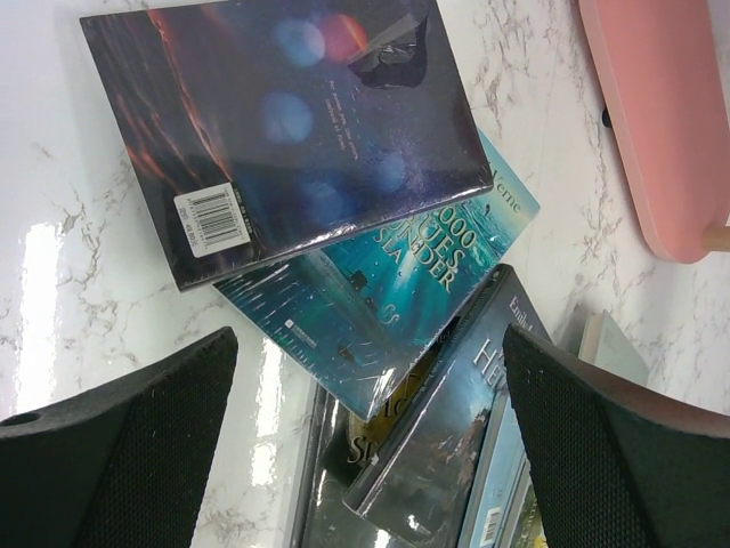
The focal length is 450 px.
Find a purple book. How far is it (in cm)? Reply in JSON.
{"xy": [285, 125], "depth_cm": 26.2}
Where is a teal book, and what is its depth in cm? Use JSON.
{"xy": [388, 285], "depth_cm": 30.7}
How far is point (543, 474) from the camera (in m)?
0.11
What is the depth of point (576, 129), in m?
0.44
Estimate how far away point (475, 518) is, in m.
0.36
